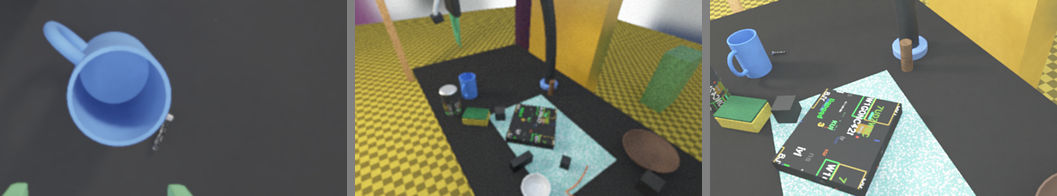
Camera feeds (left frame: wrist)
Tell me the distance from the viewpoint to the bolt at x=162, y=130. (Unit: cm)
The camera is 37.5 centimeters from the bolt at x=162, y=130.
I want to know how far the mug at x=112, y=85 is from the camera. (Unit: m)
0.358 meters or so.
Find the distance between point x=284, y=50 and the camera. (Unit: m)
0.383 meters from the camera.
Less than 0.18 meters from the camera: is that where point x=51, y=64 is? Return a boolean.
False
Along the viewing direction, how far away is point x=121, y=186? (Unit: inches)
15.4 inches or so.
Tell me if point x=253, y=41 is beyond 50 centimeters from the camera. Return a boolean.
False
